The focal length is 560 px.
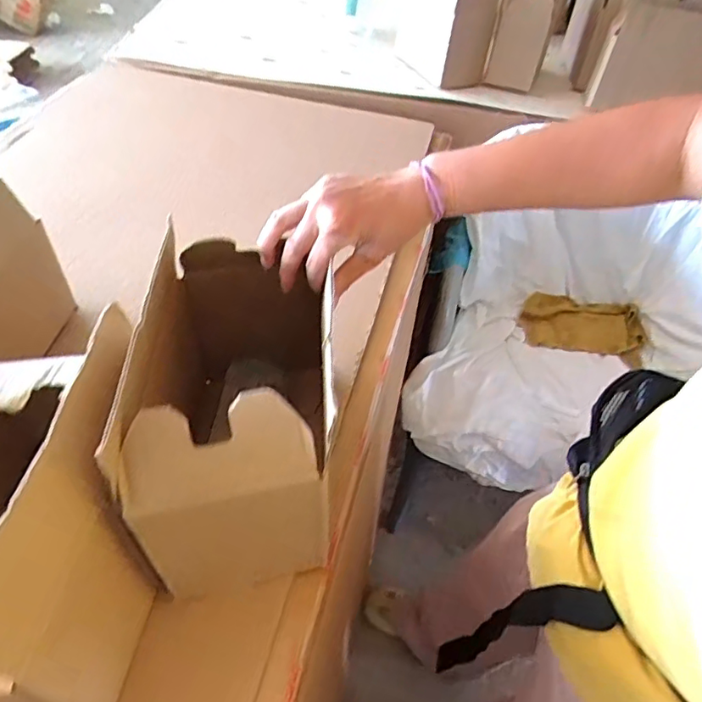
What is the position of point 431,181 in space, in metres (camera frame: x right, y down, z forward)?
(0.059, -0.124, 0.410)

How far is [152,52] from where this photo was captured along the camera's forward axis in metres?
1.195

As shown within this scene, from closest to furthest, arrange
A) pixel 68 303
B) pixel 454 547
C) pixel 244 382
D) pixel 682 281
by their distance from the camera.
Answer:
pixel 244 382 → pixel 68 303 → pixel 682 281 → pixel 454 547

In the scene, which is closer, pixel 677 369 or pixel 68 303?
pixel 68 303

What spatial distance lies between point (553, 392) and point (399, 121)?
57.3 cm

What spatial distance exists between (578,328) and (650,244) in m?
0.203

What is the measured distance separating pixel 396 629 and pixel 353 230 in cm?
98.8

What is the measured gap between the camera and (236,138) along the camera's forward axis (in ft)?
3.870

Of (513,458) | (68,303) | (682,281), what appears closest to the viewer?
(68,303)

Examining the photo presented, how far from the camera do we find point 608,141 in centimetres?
40.4

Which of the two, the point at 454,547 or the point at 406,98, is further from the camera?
the point at 454,547

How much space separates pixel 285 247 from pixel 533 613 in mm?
372

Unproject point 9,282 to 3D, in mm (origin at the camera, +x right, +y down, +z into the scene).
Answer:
(-341, -68, 561)

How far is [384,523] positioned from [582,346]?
0.596 meters

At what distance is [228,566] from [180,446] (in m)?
0.172

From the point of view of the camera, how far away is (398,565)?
129.0 cm

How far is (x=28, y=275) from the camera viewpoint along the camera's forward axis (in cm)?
57.6

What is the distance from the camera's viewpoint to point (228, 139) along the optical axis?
1.183 metres

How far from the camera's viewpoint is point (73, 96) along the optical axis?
1081 mm

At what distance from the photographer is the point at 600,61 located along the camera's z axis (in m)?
1.049

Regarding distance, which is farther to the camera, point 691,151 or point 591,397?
point 591,397

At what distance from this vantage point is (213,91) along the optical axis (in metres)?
1.056

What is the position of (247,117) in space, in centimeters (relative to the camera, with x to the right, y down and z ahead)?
(-20.7, -46.5, 111.8)
